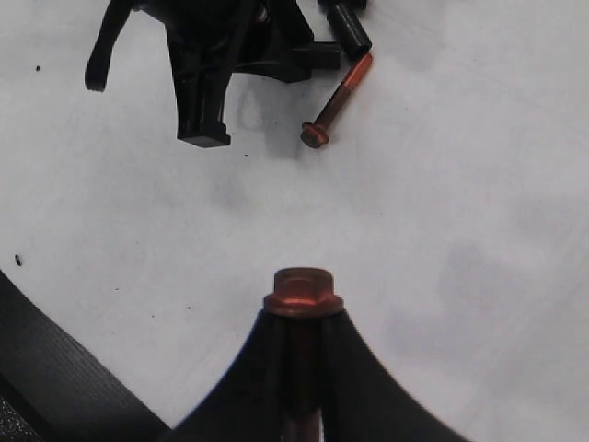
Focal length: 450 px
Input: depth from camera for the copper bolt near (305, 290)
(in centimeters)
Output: 10.4 cm.
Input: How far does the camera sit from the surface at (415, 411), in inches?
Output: Somewhere near 2.9 in.
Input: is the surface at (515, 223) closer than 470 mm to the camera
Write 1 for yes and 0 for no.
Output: 1
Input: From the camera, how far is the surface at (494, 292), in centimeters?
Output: About 28.5 cm.
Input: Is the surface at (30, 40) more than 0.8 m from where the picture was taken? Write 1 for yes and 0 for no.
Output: 0
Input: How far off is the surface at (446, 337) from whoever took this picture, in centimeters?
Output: The depth is 28.2 cm.
